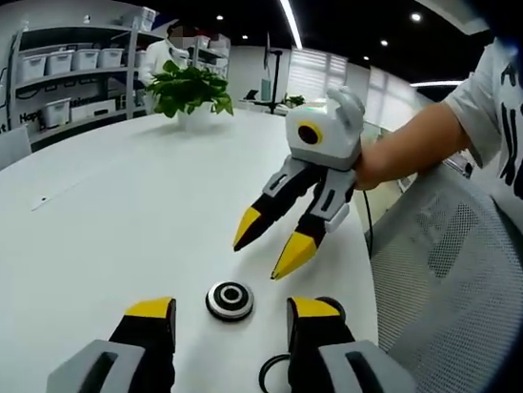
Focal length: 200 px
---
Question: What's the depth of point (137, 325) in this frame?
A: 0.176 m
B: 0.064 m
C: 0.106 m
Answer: B

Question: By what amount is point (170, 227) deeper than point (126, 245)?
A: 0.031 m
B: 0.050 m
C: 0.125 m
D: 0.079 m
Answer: B

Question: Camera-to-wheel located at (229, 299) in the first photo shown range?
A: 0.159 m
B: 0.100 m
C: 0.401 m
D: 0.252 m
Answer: A

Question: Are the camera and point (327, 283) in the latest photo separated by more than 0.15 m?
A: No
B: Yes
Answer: B

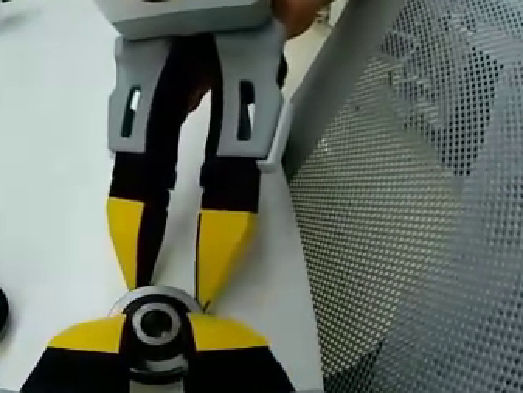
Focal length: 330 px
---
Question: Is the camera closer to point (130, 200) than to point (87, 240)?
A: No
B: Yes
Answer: B

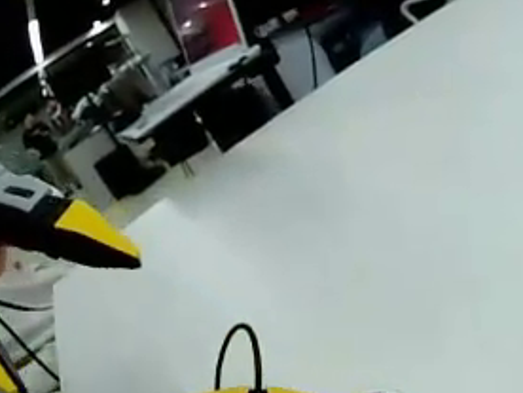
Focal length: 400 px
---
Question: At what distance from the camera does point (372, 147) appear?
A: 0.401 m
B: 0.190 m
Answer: A

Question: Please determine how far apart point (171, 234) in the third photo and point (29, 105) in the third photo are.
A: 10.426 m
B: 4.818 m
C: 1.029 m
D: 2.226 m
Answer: B

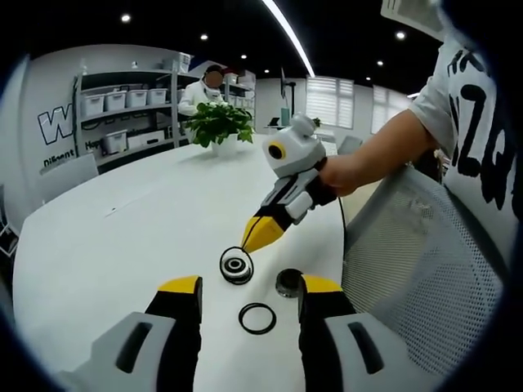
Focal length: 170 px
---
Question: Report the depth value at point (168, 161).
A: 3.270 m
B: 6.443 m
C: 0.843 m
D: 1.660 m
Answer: C

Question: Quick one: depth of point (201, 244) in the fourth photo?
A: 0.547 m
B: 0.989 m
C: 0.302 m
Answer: C

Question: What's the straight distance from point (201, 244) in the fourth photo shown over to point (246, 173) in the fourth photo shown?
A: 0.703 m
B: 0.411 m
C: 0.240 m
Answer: B

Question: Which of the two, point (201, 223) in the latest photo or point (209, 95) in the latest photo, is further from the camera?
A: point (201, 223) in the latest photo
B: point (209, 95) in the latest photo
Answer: B

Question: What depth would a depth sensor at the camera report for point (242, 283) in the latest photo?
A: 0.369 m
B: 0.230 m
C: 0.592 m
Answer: B

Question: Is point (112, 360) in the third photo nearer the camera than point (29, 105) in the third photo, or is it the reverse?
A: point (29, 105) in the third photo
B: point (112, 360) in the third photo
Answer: B

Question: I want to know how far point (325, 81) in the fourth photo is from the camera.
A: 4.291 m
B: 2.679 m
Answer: A

